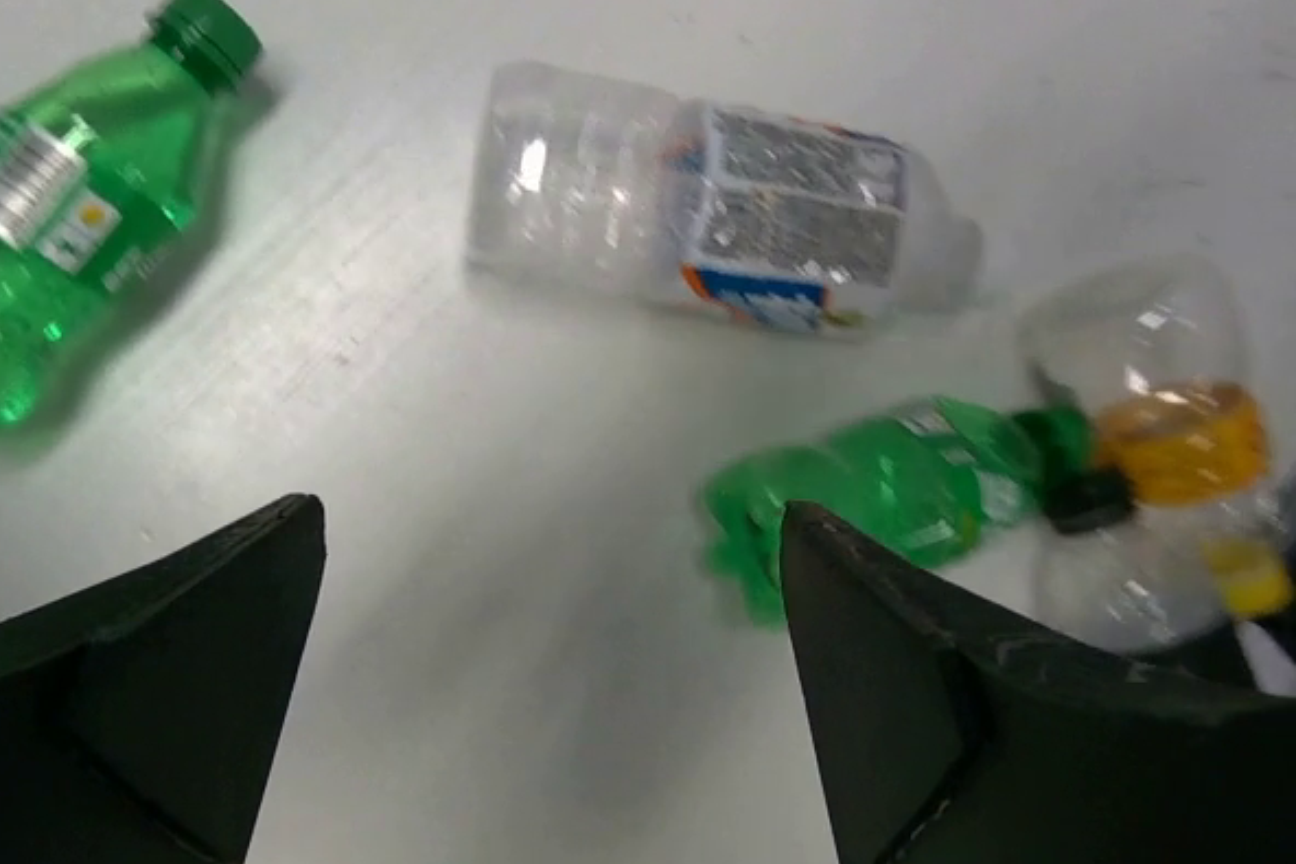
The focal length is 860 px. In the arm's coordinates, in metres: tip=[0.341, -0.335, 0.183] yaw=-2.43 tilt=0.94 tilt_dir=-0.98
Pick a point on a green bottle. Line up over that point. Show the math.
Green bottle: at (29, 230)
Spot straight below the gripper: (490, 483)
Offset right in the picture: about -0.131 m
Offset up in the picture: about 0.071 m
Picture right, in the arm's axes = (cos(yaw), sin(yaw)) = (cos(-2.43), sin(-2.43)) = (-0.757, -0.653)
Picture up, in the arm's axes = (-sin(yaw), cos(yaw)) = (0.653, -0.757)
Move = offset right * picture right + offset up * picture up = -0.131 * (-0.757, -0.653) + 0.071 * (0.653, -0.757) = (0.146, 0.032) m
New position = tip + move = (0.341, -0.335) + (0.146, 0.032) = (0.487, -0.303) m
Distance to move = sqrt(0.146^2 + 0.032^2) = 0.149 m
Lined up before the move (within 0.02 m)? 0.149 >= 0.02, so no
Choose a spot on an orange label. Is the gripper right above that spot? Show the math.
Orange label: at (1187, 442)
Spot straight below the gripper: (490, 483)
Offset right in the picture: about 0.254 m
Offset up in the picture: about 0.016 m
Picture right, in the arm's axes = (cos(yaw), sin(yaw)) = (cos(-2.43), sin(-2.43)) = (-0.757, -0.653)
Picture up, in the arm's axes = (-sin(yaw), cos(yaw)) = (0.653, -0.757)
Move = offset right * picture right + offset up * picture up = 0.254 * (-0.757, -0.653) + 0.016 * (0.653, -0.757) = (-0.182, -0.178) m
New position = tip + move = (0.341, -0.335) + (-0.182, -0.178) = (0.159, -0.513) m
Distance to move = sqrt((-0.182)^2 + (-0.178)^2) = 0.255 m
Lined up (within 0.02 m)? 0.255 >= 0.02, so no
